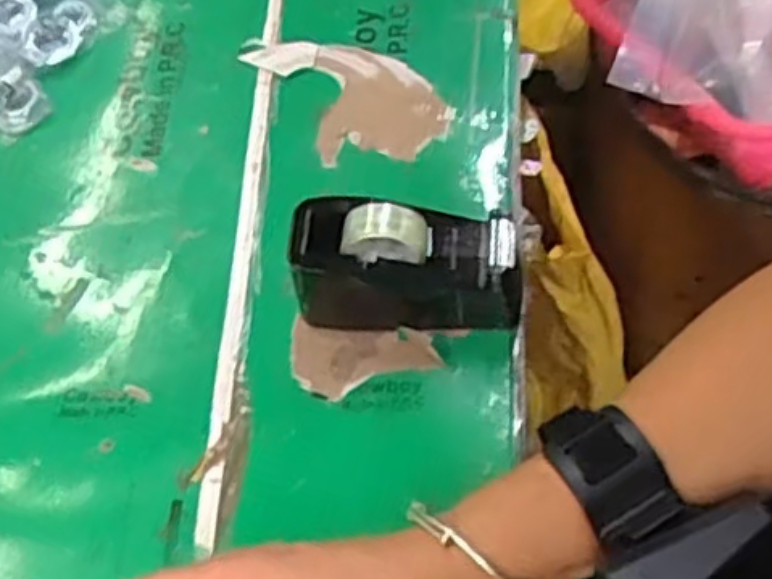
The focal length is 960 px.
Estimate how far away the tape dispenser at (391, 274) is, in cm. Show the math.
Edges: (288, 262), (520, 262)
True size: about 12.0 cm
Apparent size = 520 - 288 = 232 px
Depth = focal length * true size / apparent size = 960 * 12.0 / 232 = 49.7 cm
